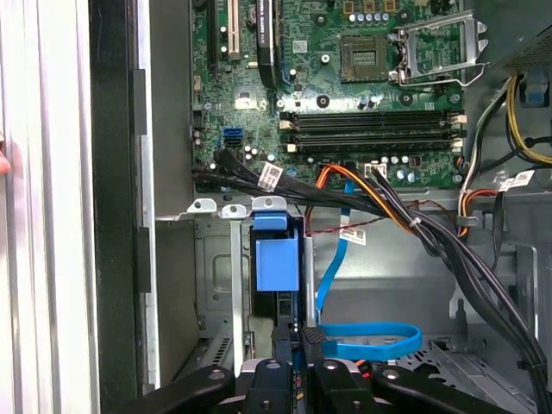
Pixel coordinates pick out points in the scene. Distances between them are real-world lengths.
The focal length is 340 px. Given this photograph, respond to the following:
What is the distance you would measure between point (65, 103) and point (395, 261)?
1.196 feet

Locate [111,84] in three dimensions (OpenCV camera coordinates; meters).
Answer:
(-0.076, -0.060, 0.159)

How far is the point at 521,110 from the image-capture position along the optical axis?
0.314 meters

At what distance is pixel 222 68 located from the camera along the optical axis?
0.315 m

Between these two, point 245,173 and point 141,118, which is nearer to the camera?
point 141,118

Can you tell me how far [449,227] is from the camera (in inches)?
12.34

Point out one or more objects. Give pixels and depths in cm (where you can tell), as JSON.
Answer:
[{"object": "blue data cable", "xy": [379, 351]}, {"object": "disk", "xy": [276, 260], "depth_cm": 17.3}]

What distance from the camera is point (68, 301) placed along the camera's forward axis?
13.55 inches

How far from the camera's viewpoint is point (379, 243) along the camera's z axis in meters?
0.328

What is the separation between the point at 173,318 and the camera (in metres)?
0.245

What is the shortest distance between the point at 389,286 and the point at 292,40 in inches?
9.81

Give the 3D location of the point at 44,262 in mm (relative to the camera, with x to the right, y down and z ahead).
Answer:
(-235, 52, 345)

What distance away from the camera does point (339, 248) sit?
26.2 centimetres

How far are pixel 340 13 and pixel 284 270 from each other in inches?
10.19

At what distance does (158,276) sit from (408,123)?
246 millimetres

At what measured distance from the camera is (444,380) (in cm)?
26.0

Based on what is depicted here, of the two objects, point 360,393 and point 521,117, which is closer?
point 360,393

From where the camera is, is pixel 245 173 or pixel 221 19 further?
pixel 221 19
